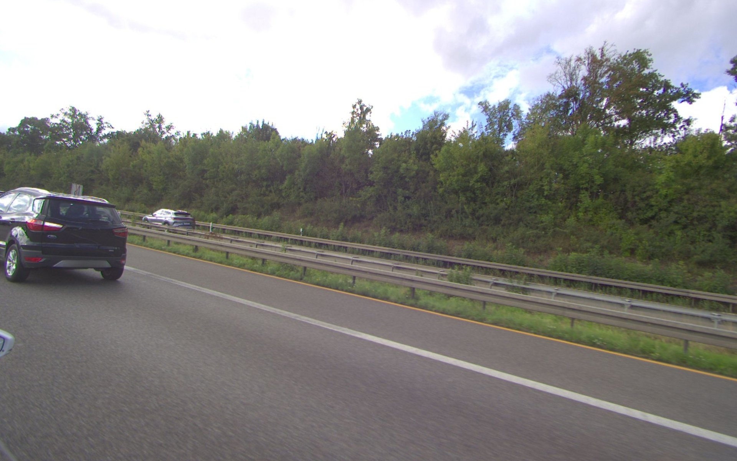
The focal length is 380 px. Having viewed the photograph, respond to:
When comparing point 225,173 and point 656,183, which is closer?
point 656,183

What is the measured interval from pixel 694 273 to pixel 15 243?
25.7m

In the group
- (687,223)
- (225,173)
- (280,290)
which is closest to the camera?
(280,290)

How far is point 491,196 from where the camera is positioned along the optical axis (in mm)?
26525

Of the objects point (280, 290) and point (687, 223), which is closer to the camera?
point (280, 290)

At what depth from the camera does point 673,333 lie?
730 cm

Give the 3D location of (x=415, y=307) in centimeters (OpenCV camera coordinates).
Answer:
(119, 166, 983)

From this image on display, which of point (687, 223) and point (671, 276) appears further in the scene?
point (687, 223)

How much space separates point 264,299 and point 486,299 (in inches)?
204

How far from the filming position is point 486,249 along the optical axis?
2299 cm

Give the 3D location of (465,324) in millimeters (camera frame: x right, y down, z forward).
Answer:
(2102, 1775, 8365)

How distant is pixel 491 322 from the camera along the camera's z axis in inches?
352

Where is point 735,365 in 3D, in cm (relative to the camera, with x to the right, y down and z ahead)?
(664, 218, 688)

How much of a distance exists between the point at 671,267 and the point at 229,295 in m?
20.6

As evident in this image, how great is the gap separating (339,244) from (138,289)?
68.3ft

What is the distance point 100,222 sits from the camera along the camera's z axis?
6832 mm

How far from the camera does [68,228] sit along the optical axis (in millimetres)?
6005

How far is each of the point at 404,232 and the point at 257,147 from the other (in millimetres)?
20025

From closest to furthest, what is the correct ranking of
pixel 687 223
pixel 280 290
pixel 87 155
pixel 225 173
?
pixel 280 290
pixel 687 223
pixel 225 173
pixel 87 155

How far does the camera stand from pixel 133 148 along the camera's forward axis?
5880 centimetres

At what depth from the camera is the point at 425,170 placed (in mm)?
30008

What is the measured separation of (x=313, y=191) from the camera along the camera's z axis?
35111 mm

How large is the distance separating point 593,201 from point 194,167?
4031 cm
